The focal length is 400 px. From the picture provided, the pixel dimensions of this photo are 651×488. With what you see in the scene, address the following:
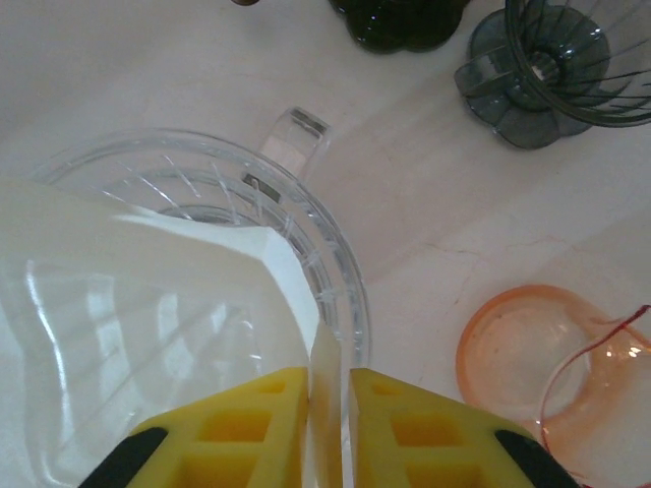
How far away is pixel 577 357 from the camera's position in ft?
0.885

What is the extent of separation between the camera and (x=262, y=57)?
26.5 centimetres

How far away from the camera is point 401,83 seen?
26.5 centimetres

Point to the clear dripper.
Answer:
(341, 285)

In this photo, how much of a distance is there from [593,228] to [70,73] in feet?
1.206

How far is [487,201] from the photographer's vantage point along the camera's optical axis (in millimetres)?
268

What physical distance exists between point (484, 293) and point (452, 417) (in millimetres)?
220

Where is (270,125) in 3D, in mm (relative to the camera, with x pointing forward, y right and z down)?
(267, -36, -79)

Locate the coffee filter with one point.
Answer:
(153, 295)

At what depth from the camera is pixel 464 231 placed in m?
0.268

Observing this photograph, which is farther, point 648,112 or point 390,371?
point 390,371

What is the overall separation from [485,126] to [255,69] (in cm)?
15.8

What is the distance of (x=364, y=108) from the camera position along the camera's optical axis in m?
0.266

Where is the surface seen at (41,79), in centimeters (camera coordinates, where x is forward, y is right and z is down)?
(26.6, -19.0, -11.1)

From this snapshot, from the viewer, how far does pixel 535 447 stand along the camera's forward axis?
0.194 feet

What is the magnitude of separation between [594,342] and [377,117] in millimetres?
212

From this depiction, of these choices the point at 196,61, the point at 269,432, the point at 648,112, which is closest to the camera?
the point at 269,432

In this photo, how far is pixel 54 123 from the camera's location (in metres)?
0.267

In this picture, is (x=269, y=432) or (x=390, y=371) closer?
(x=269, y=432)
